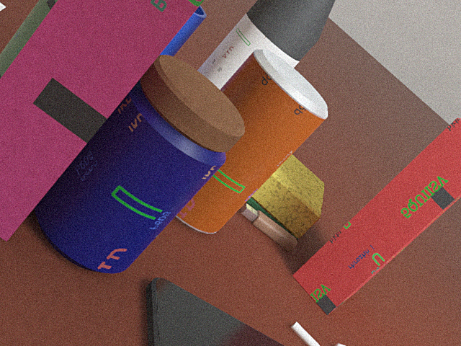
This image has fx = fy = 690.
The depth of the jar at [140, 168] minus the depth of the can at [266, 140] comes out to -11.8 cm.
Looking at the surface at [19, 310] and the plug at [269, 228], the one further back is the plug at [269, 228].
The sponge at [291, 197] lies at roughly 58.1 cm from the camera.
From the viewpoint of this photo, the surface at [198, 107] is 31.9 cm away.
